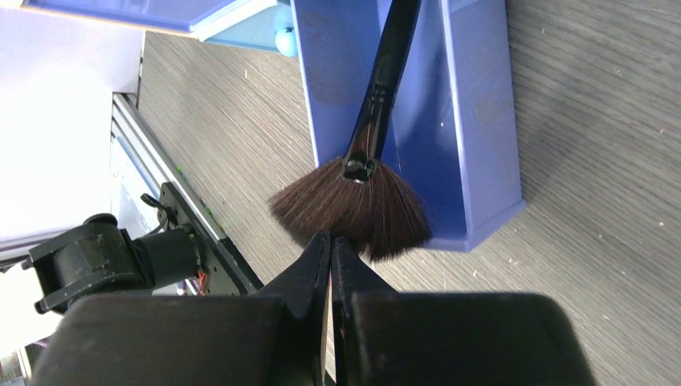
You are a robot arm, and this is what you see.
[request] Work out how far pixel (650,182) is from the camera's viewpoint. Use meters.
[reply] 0.141 metres or so.
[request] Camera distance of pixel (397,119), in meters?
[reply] 0.212 metres, roughly.
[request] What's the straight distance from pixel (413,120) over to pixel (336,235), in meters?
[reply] Around 0.098 metres.
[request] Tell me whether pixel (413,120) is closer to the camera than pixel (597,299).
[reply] nope
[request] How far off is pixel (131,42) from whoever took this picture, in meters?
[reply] Close to 0.516 metres.
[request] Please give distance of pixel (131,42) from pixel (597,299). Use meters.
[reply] Estimated: 0.624 metres.
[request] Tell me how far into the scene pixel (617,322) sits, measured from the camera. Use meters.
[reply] Somewhere near 0.157 metres.
